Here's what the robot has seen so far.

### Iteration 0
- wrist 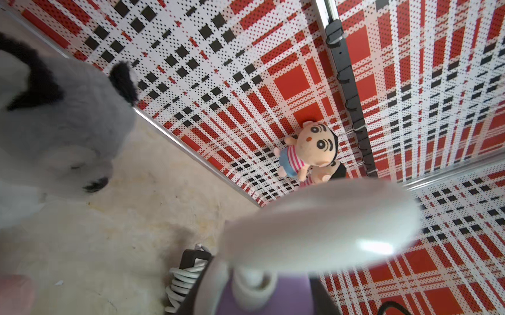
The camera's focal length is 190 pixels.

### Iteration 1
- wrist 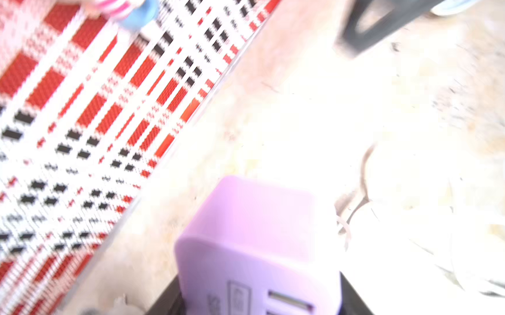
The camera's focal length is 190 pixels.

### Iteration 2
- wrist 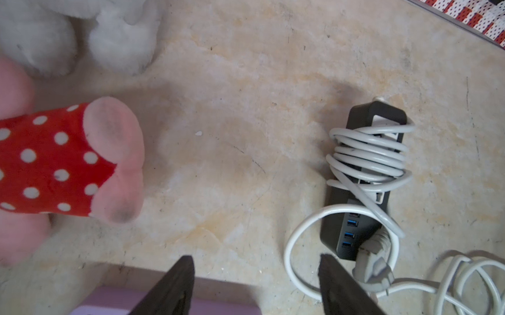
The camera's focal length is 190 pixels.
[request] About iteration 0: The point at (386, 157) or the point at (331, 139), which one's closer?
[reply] the point at (331, 139)
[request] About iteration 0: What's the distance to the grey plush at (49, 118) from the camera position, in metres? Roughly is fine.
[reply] 0.14m
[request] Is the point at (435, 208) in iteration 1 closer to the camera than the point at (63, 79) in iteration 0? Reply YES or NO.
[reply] NO
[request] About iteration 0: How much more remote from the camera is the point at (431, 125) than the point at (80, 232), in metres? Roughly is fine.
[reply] 0.31m
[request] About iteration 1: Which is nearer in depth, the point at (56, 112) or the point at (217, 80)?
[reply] the point at (56, 112)
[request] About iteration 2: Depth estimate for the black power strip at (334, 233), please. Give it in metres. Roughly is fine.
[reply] 0.21m
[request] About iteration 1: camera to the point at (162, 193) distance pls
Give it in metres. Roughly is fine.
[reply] 0.47m
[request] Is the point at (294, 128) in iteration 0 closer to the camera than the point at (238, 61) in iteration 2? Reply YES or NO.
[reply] NO
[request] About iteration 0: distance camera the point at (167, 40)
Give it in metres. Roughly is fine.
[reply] 0.40m
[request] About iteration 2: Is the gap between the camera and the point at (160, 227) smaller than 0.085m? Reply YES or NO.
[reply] NO
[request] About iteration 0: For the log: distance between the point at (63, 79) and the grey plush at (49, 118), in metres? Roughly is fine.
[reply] 0.03m
